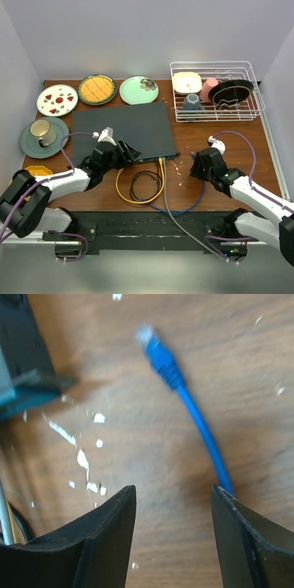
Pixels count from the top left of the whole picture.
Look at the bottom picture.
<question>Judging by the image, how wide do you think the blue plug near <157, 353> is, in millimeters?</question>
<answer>About 15 millimeters.</answer>
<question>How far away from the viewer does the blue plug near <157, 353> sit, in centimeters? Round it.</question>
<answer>About 16 centimeters.</answer>
